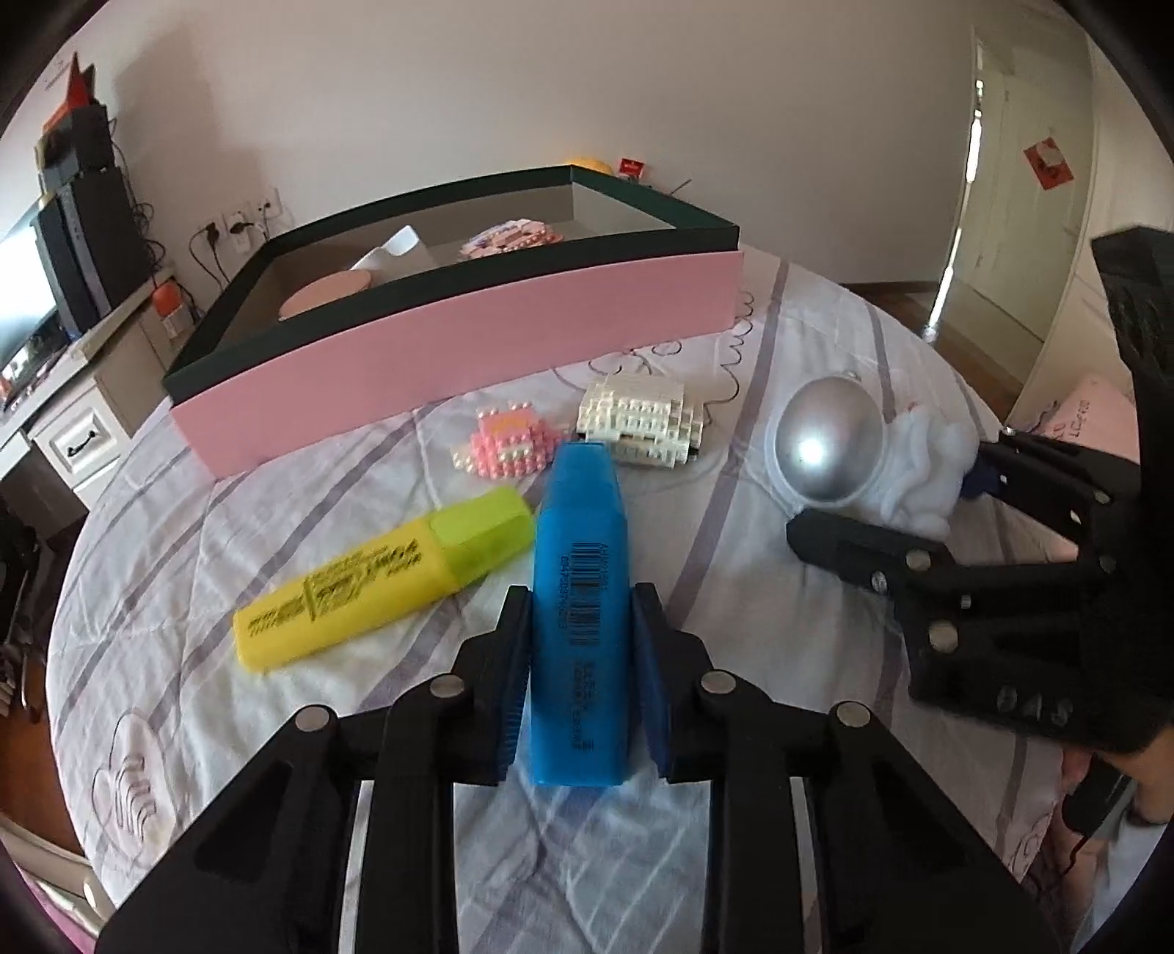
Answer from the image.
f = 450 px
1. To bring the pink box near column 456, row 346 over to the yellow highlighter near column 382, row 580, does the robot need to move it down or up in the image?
Down
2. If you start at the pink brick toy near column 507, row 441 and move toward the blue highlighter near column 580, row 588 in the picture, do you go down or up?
Down
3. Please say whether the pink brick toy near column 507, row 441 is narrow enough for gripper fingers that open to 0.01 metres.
Nope
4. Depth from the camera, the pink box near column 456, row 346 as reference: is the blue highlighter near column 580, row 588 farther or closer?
Closer
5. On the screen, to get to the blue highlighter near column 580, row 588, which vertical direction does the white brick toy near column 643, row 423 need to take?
Down
